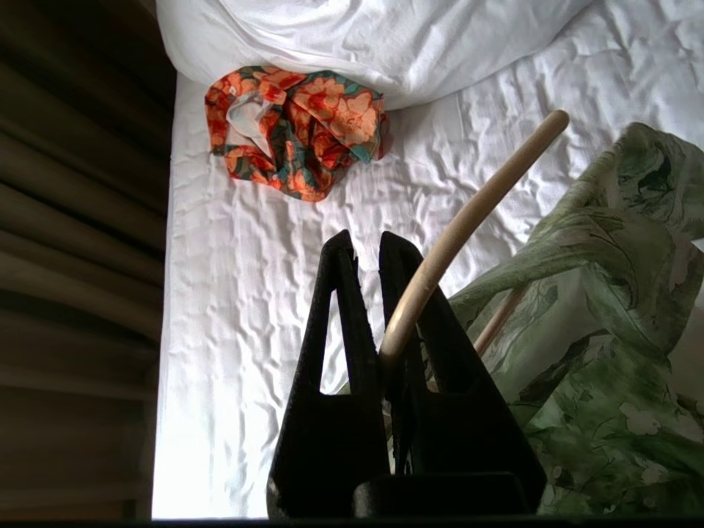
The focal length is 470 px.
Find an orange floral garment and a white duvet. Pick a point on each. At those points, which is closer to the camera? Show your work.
Orange floral garment: at (317, 116), depth ≈ 83.6 cm
White duvet: at (685, 67), depth ≈ 66.5 cm
Comparison: 66.5 < 83.6
Closer: white duvet
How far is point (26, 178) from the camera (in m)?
1.412
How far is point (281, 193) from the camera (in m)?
0.950
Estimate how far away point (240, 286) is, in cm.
92.3
